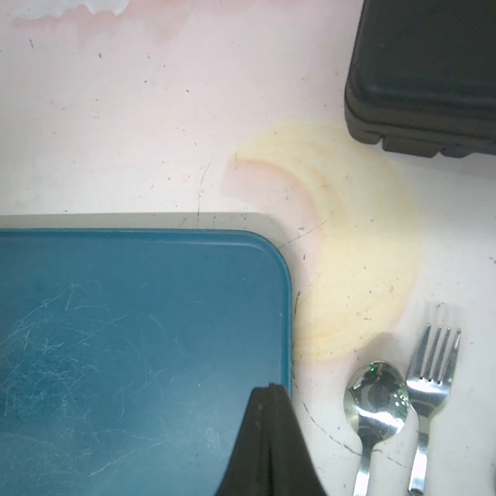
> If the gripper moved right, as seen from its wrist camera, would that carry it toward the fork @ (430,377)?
yes
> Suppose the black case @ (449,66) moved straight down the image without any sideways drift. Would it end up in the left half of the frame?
no
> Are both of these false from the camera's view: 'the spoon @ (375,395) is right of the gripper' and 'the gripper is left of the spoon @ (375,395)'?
no
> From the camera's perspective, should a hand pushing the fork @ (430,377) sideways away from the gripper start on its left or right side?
left
